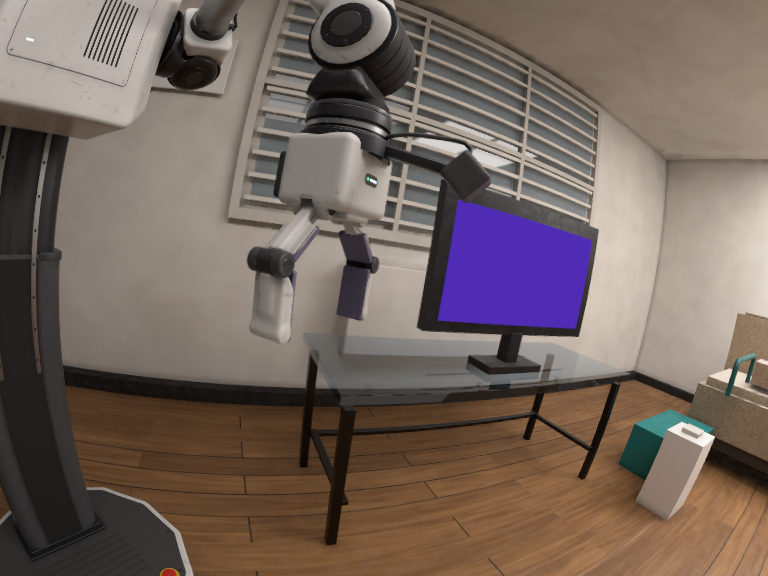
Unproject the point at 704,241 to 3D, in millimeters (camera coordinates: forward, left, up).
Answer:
(2888, -3487, 506)

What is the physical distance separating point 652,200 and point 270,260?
4444 millimetres

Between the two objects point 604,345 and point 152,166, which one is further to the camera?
point 604,345

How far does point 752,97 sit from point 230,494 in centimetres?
403.5

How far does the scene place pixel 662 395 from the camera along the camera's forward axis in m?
3.020

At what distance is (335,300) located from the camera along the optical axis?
212.0cm

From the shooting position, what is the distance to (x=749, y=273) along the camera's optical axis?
7.759 feet

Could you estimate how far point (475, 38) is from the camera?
210.3 cm

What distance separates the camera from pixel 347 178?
0.216 m

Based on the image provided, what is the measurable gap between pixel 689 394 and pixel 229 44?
14.775 feet

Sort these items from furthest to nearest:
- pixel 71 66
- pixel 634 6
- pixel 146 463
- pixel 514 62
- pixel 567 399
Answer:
pixel 567 399, pixel 514 62, pixel 634 6, pixel 146 463, pixel 71 66

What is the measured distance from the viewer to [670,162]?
10.721ft

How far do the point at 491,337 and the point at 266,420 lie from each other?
1518 mm

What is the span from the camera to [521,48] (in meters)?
2.207

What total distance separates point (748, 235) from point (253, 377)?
4611 millimetres

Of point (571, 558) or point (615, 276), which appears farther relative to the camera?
point (615, 276)

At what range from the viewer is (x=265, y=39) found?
1681 mm

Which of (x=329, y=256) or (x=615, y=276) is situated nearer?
(x=329, y=256)

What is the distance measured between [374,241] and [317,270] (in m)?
0.378

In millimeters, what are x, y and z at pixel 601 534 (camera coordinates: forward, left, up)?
(1120, -929, -1053)

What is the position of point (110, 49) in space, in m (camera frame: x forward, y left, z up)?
(0.335, 0.386, 0.336)

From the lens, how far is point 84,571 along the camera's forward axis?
43.1cm

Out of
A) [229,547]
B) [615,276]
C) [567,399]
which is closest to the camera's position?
[229,547]
